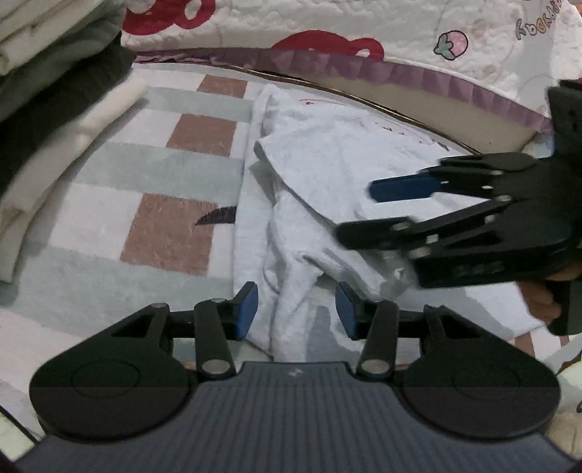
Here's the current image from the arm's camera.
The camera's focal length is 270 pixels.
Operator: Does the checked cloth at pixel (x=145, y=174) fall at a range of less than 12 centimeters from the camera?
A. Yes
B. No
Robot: B.
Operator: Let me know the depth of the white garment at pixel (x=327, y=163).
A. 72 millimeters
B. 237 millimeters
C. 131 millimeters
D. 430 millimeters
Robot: B.
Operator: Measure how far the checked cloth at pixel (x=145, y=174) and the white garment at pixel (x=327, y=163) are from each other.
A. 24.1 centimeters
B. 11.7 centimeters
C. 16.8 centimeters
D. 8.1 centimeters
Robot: C.
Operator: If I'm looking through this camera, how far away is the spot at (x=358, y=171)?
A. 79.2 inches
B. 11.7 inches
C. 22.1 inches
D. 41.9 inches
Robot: B.
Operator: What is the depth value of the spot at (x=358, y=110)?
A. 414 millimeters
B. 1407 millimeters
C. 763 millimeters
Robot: A.
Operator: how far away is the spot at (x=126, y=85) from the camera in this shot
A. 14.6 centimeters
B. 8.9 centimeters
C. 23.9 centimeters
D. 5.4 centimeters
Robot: C.
